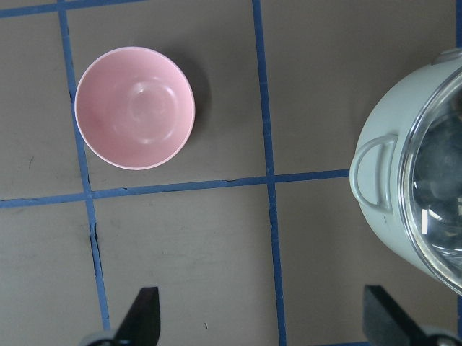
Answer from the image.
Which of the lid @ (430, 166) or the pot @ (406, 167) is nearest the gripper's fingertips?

pot

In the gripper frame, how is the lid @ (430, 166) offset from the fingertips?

right: 21.1 cm, up: 4.3 cm, forward: 22.2 cm

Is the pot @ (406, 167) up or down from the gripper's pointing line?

up

